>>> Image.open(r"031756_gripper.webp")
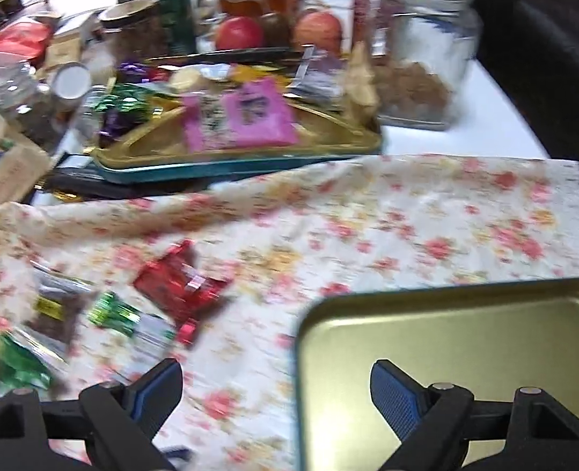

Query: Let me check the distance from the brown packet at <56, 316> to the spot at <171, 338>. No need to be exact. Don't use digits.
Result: ten centimetres
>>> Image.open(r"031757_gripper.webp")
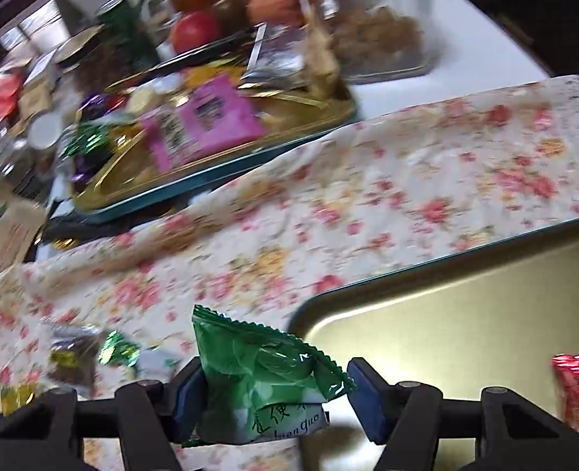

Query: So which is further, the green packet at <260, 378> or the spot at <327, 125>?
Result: the spot at <327, 125>
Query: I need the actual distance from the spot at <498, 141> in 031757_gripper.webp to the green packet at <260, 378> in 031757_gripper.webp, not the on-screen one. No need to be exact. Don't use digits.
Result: thirty-three centimetres
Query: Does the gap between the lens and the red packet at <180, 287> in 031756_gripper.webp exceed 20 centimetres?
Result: yes
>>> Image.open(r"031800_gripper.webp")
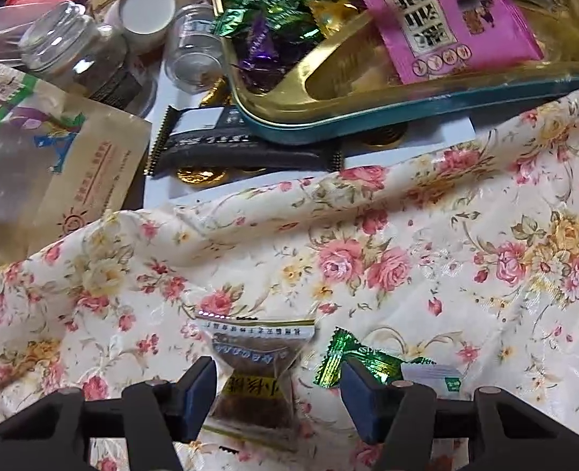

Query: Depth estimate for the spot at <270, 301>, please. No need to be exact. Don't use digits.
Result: twenty-four centimetres
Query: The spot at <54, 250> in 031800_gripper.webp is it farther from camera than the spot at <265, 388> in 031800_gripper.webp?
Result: yes
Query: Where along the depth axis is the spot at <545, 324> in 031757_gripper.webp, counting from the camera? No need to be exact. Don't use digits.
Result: twenty-five centimetres
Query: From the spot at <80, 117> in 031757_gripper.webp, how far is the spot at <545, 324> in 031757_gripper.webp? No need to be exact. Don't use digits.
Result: fifty-one centimetres
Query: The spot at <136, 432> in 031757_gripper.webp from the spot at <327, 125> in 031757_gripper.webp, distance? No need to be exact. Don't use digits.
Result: thirty-two centimetres
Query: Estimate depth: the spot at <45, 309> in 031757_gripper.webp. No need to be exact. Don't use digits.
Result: thirty-seven centimetres
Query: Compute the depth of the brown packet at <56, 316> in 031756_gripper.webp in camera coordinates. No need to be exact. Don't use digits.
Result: twenty-eight centimetres
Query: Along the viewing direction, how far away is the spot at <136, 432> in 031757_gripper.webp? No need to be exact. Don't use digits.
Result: seven centimetres
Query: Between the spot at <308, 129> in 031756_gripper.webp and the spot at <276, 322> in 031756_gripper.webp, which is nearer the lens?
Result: the spot at <276, 322> in 031756_gripper.webp
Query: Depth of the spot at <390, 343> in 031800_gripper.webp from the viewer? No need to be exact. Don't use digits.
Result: twenty-one centimetres
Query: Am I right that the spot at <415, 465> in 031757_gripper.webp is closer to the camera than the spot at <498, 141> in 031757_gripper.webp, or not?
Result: yes
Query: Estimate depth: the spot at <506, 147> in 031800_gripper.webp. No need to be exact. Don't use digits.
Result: twenty centimetres
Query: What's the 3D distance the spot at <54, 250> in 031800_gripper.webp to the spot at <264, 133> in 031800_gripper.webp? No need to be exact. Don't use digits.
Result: fifteen centimetres
